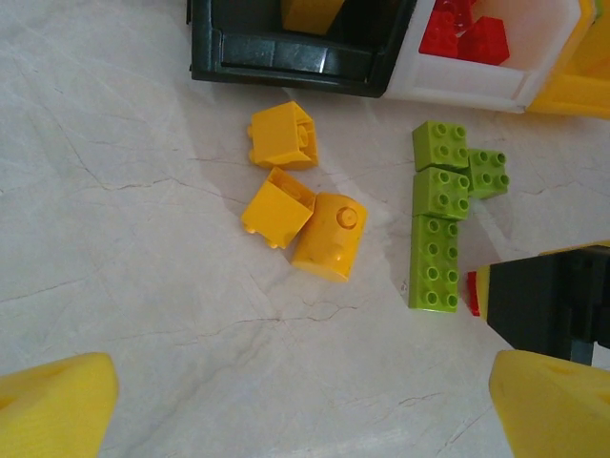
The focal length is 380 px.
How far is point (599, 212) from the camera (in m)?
0.33
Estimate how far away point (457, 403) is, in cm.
24.7
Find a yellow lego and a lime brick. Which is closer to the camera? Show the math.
Yellow lego: pixel (282, 133), depth ≈ 21.5 cm
Lime brick: pixel (439, 142), depth ≈ 26.0 cm
Compare the depths: 21.5 < 26.0
Answer: yellow lego
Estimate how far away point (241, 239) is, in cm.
22.3
